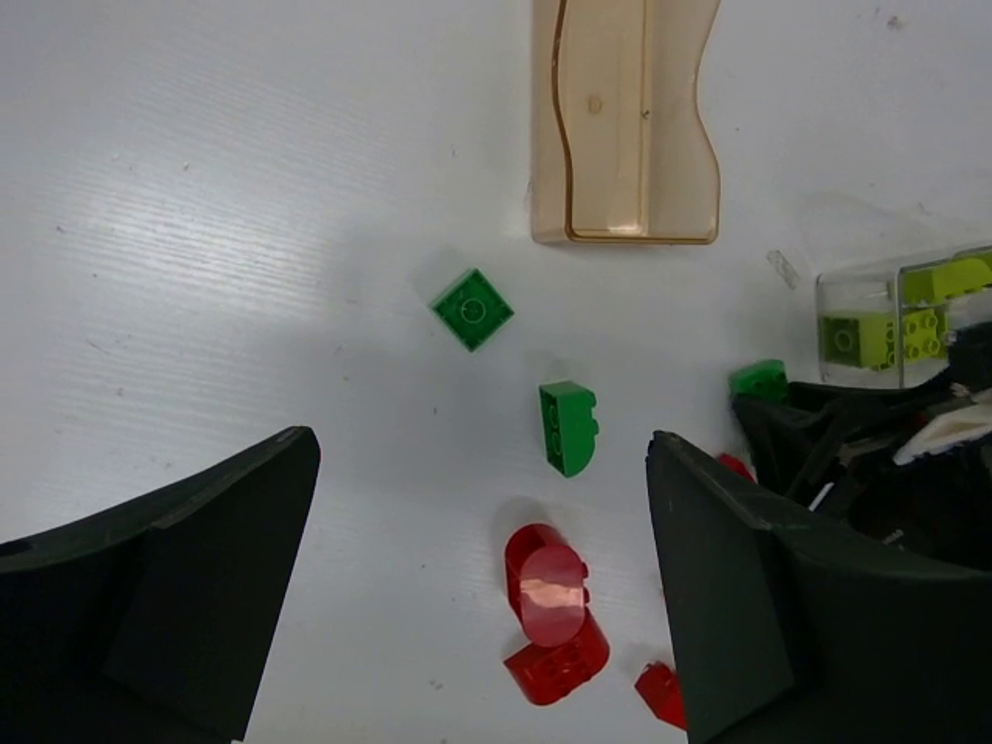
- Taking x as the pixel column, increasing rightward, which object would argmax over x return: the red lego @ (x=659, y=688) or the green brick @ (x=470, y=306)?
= the red lego
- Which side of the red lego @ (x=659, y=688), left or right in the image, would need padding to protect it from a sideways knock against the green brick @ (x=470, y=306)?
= left
